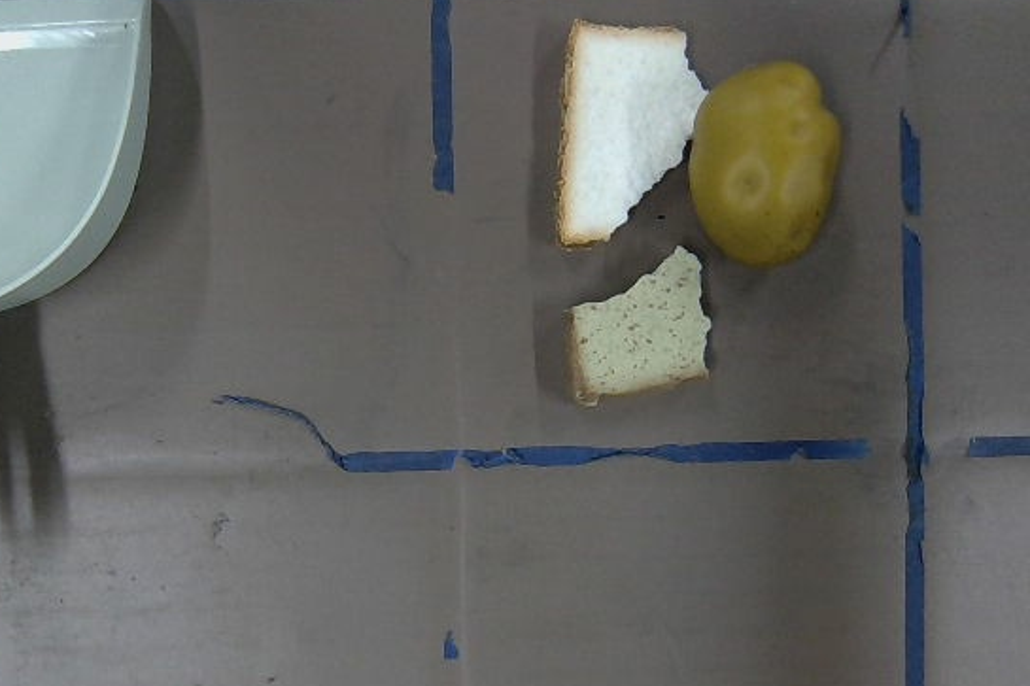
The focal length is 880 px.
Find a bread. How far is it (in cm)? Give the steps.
Pixel: (634, 91)
Edges: (623, 223), (639, 29)
Size in pixels = √((639 − 623)² + (223 − 29)²) = 195 px
Real size ≈ 9.3 cm
Distance from the camera = focal length × real size / size in pixels = 880 × 9.3 / 195 = 42.0 cm
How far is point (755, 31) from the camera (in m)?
0.442
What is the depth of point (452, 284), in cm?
44.3
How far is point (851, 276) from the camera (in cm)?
44.6
